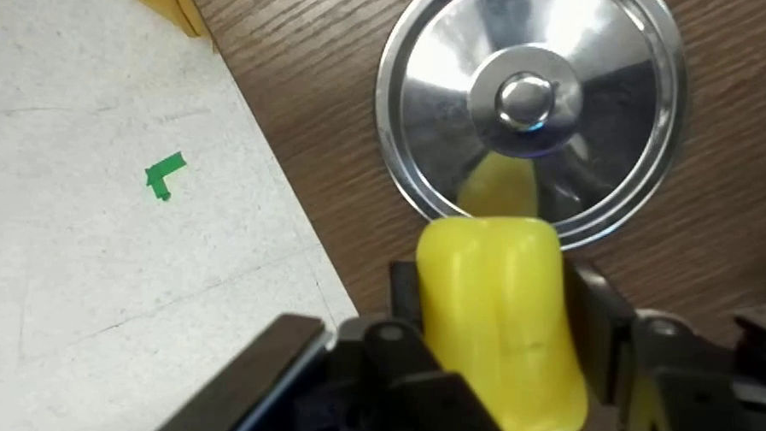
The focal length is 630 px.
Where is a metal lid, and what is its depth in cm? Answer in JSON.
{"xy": [530, 76], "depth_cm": 19.4}
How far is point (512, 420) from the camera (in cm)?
15.4
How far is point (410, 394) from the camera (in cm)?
9.8
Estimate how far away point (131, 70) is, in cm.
88.8
